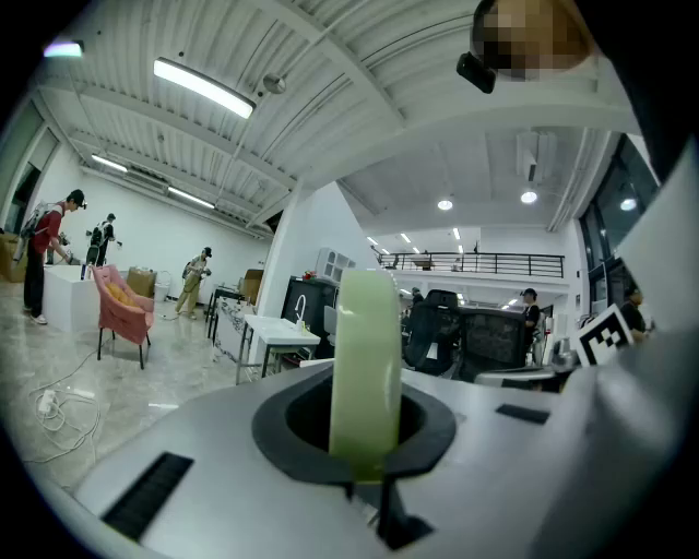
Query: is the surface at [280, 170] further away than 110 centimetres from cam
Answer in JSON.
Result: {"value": true}
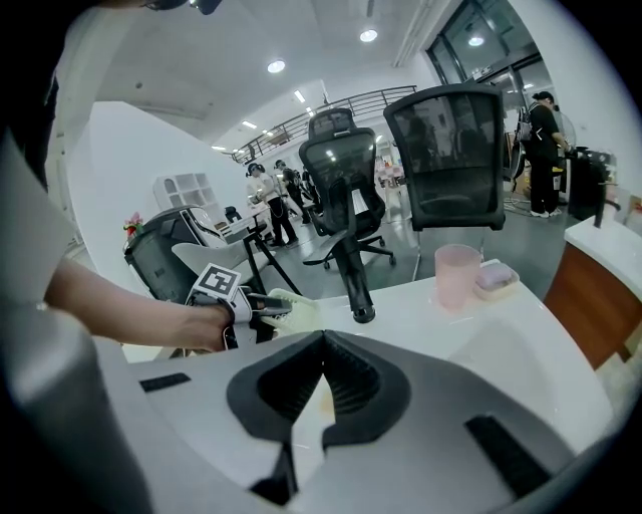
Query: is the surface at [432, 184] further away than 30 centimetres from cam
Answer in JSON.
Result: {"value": true}
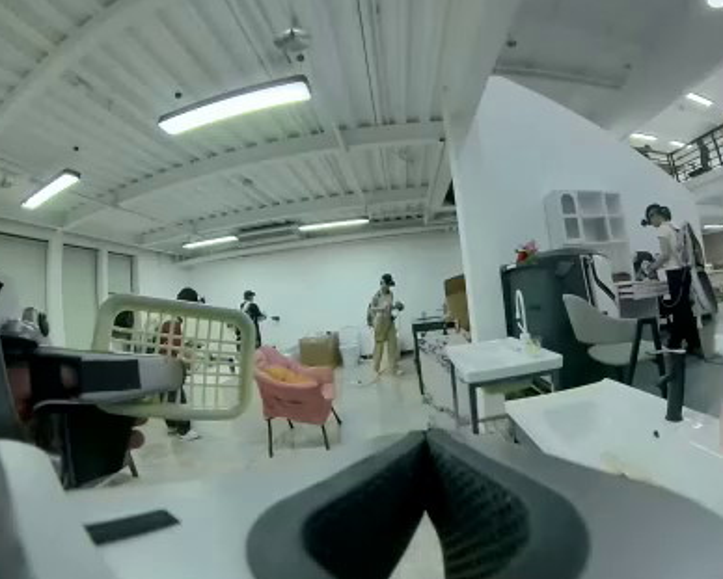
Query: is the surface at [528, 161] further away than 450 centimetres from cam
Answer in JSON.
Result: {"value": false}
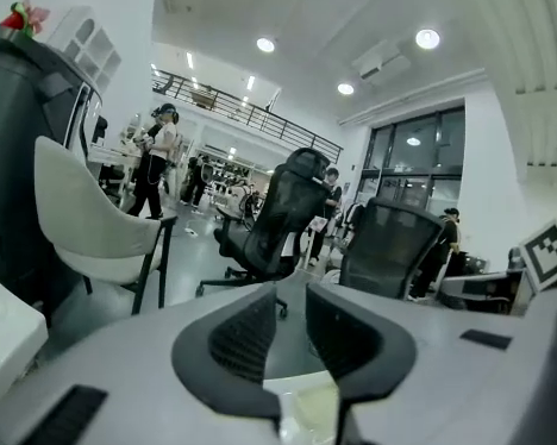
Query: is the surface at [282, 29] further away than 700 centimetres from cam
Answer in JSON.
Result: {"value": false}
